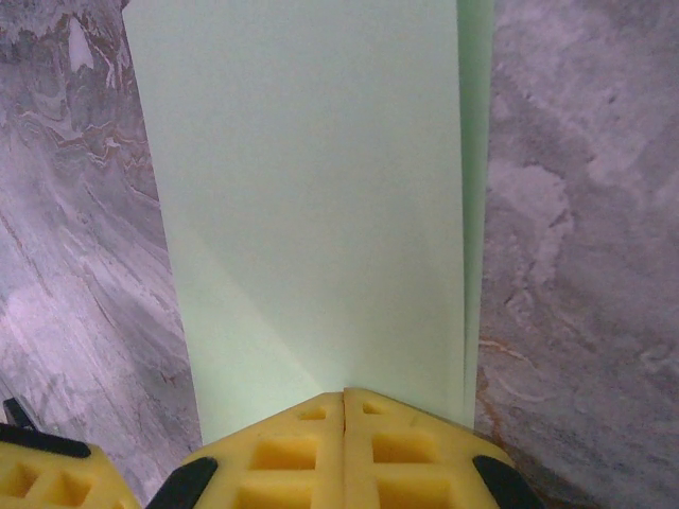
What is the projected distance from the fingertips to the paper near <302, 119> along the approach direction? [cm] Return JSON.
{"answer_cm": 1.8}
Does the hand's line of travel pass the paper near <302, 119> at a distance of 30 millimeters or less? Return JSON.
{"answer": false}
